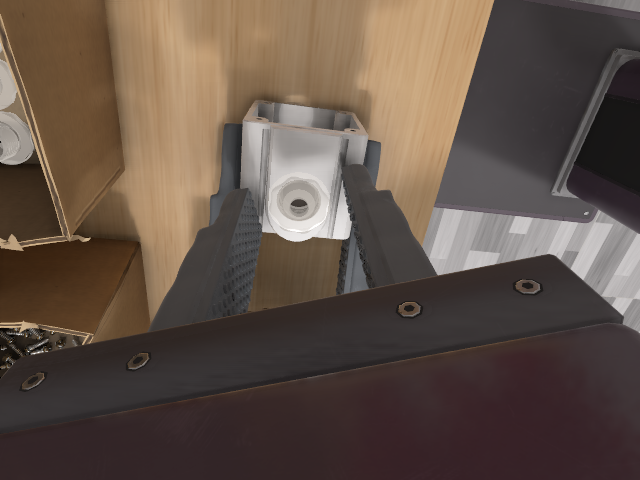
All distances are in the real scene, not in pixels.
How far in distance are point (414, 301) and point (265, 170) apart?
0.13 metres

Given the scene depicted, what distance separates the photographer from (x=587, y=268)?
1.21 meters

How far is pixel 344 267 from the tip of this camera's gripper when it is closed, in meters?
0.05

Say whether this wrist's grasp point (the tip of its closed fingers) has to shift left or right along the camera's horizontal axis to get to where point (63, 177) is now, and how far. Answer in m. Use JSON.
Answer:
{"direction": "left", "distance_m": 0.103}

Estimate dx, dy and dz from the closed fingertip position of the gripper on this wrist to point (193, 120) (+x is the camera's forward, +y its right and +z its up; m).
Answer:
(0.043, -0.065, 0.051)

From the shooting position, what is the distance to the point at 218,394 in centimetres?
6.1

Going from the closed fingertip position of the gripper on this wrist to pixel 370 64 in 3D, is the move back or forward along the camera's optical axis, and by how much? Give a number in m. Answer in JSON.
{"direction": "forward", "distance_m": 0.033}

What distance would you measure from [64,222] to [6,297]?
0.206 ft

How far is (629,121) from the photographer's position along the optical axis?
64.6cm

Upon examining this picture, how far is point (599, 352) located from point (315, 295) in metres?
0.24

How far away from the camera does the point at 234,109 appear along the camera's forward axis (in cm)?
22.5

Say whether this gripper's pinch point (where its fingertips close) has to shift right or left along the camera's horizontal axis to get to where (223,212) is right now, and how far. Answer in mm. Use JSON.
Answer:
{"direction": "left", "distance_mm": 30}

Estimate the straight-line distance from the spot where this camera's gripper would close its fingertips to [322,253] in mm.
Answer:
95

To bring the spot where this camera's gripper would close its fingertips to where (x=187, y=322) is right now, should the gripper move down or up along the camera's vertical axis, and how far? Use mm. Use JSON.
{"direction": "down", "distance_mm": 39}

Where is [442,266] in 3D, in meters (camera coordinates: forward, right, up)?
(1.175, 0.370, -0.080)

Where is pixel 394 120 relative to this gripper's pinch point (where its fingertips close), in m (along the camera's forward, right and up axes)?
(0.048, 0.054, 0.053)

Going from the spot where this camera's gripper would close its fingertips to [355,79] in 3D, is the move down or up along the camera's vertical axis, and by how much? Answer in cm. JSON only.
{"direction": "up", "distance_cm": 7.2}

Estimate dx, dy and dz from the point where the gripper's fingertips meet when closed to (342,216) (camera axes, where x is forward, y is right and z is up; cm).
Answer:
(1.3, 2.1, -0.7)

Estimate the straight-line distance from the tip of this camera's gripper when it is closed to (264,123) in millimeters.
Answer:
38

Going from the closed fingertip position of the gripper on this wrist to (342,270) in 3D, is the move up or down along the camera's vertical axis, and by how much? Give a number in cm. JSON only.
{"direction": "down", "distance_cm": 3.6}
